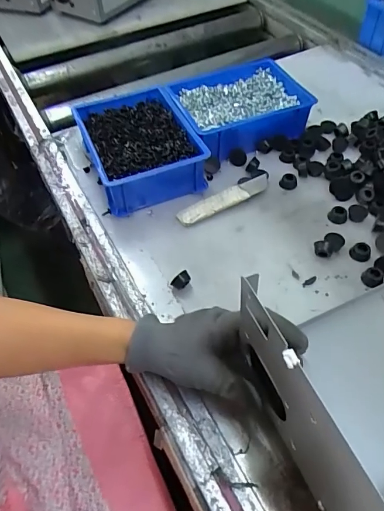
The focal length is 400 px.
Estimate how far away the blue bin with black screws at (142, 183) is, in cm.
59.0
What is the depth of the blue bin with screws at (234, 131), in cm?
64.3
